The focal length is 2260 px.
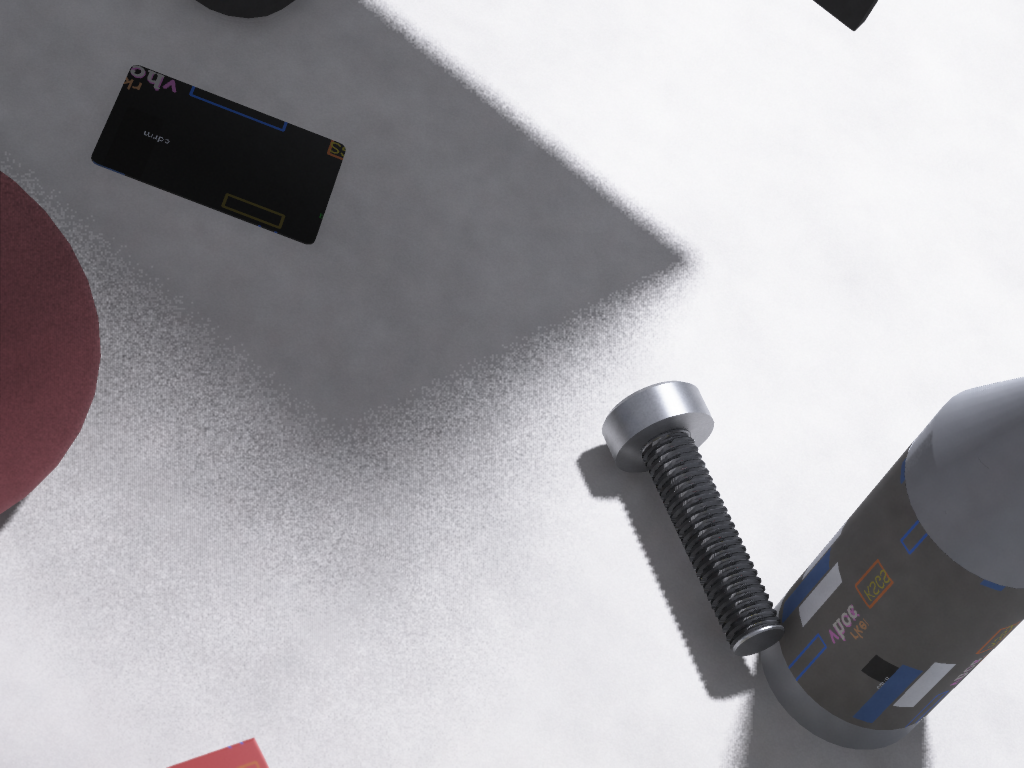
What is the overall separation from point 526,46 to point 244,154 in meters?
0.147

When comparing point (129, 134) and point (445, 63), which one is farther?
point (445, 63)

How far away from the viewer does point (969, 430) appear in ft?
2.240

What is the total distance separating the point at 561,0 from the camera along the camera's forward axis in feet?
3.121

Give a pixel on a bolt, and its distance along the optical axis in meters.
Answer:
(694, 504), 0.781 meters

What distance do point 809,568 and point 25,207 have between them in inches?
11.51

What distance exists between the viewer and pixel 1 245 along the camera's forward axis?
76.1 centimetres

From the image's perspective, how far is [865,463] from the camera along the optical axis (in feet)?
2.807

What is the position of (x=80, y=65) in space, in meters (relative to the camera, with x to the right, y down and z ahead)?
(-0.160, -0.118, 0.840)

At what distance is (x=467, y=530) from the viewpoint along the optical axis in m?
0.776

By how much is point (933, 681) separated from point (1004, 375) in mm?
205

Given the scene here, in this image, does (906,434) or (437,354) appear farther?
(906,434)

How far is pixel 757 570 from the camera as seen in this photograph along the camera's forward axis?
80.8cm

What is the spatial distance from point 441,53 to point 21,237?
217mm

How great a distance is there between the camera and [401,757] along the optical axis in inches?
28.18

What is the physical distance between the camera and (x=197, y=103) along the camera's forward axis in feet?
2.781

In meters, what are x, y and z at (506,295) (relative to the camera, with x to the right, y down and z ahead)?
(-0.002, -0.033, 0.844)

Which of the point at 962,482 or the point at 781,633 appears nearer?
the point at 962,482
